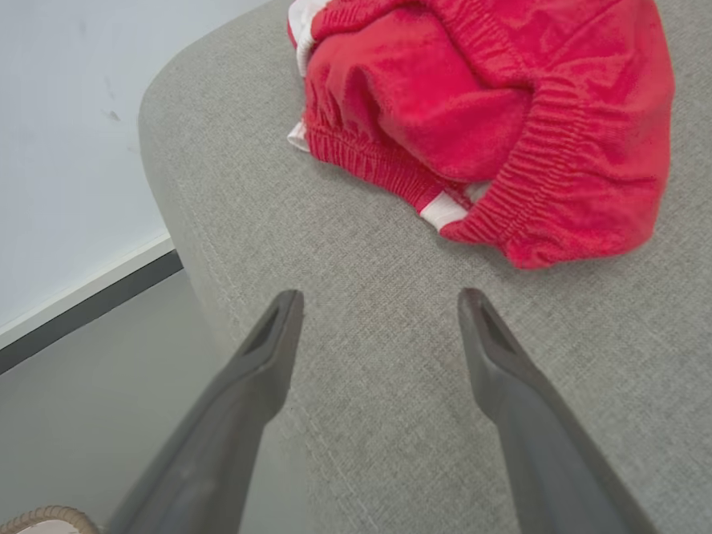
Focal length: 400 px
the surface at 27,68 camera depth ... 42.0 cm
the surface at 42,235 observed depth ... 53.2 cm
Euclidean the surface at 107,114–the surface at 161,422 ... 38.0 cm
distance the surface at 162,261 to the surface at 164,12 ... 33.9 cm
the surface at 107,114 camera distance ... 47.8 cm
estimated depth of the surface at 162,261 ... 62.5 cm
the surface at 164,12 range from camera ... 44.1 cm
